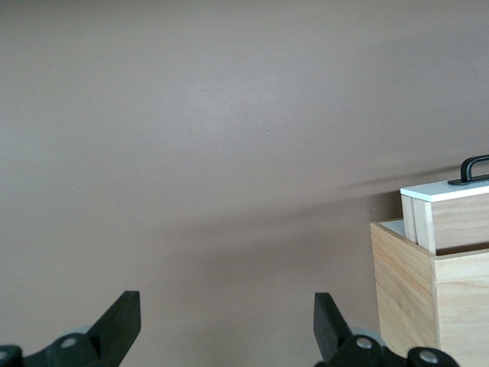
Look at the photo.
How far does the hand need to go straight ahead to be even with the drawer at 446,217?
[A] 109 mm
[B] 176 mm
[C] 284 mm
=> C
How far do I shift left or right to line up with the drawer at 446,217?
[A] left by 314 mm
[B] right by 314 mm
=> B
